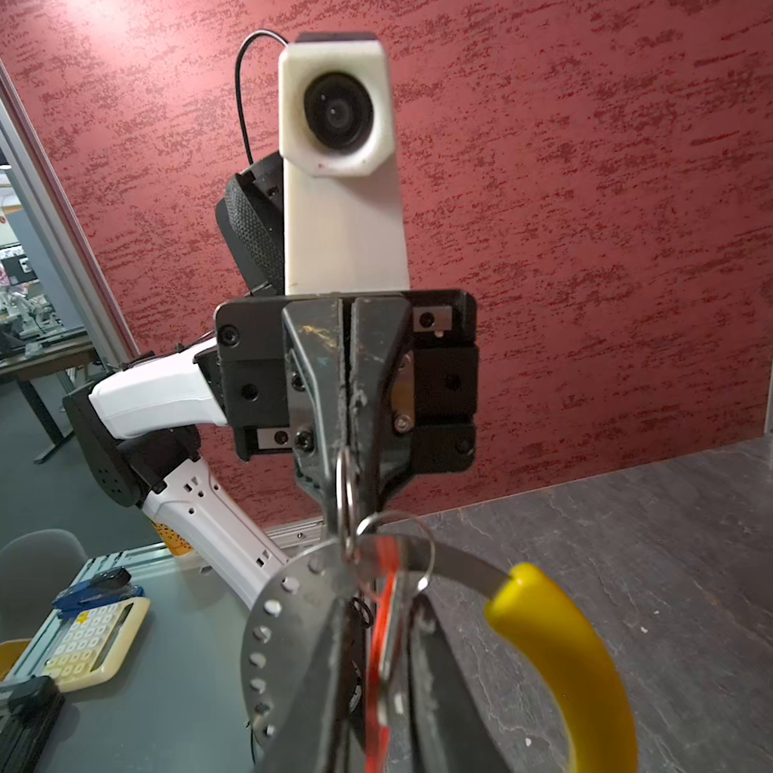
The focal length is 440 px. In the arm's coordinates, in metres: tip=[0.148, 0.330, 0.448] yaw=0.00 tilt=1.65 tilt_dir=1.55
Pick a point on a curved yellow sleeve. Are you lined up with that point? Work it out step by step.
Curved yellow sleeve: pixel (601, 734)
Going straight down, the gripper lands: below the image
Gap right in the image ≈ 0.043 m
Gap up in the image ≈ -0.011 m, ignoring height (the point only appears above the landing spot because of the viewpoint)
Image right, in the arm's axes = (cos(yaw), sin(yaw)) = (cos(0.00), sin(0.00)) = (1.000, 0.000)
Image up, in the arm's axes = (-sin(yaw), cos(yaw)) = (0.000, 1.000)
Move = gap right × image right + gap up × image up = 0.043 × (1.000, 0.000) + (-0.011) × (0.000, 1.000) = (0.043, -0.011) m
Target = tip + move = (0.148, 0.330) + (0.043, -0.011) = (0.191, 0.319) m
Distance to move = √(0.043² + (-0.011)²) = 0.044 m
Lined up (within 0.02 m)? 0.044 ≥ 0.02, so no
